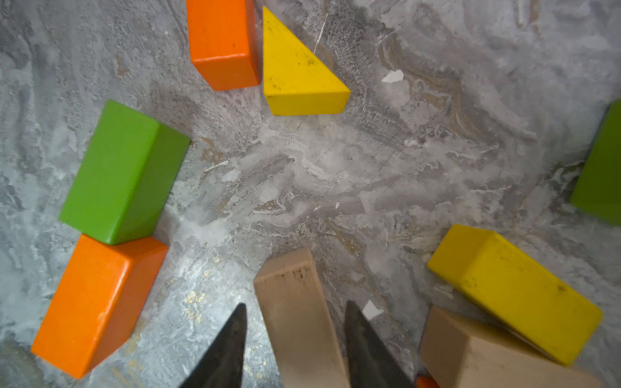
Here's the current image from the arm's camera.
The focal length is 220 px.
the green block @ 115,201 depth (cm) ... 10.5
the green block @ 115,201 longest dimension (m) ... 0.061
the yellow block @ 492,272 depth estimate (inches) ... 3.9
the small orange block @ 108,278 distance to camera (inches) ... 4.1
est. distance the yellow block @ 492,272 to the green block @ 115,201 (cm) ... 18.0
